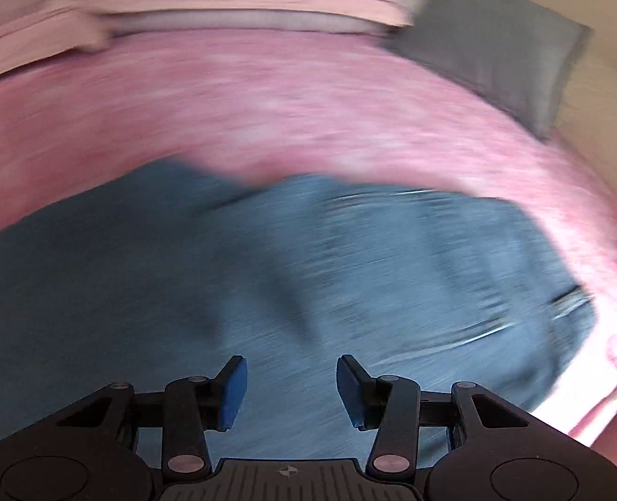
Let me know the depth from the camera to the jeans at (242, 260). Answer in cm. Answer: Around 20.8cm.
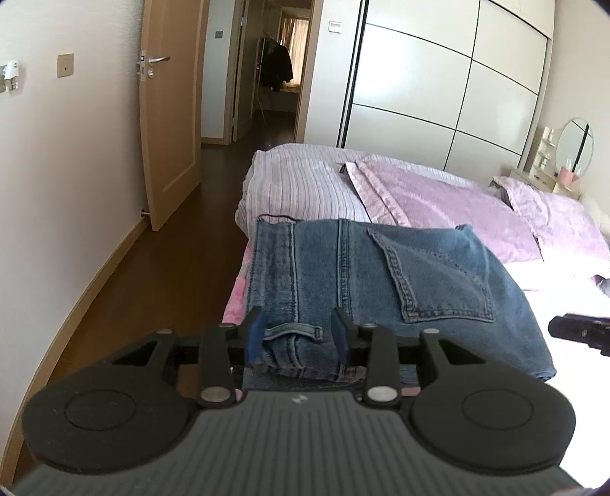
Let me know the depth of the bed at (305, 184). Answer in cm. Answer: Around 72.7cm.
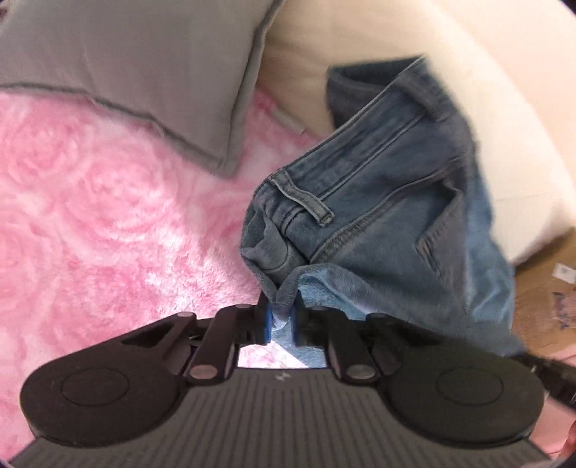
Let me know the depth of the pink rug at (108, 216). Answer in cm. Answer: Around 20.2cm.
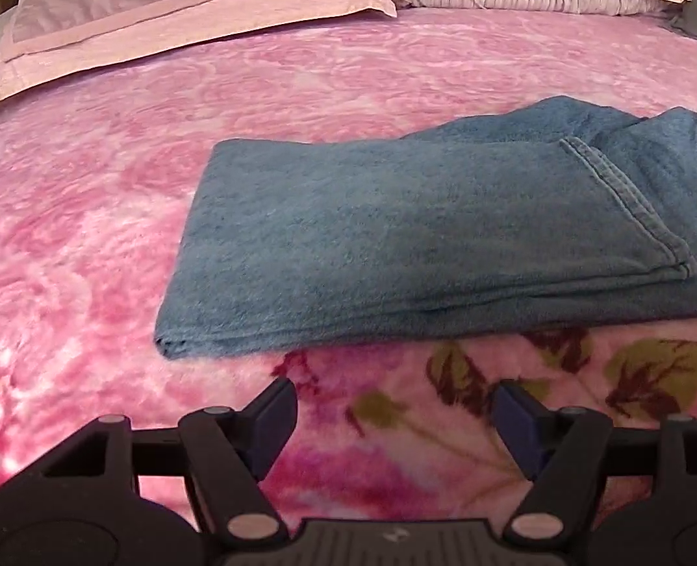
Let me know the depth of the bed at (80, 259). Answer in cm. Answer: Around 32.2cm.
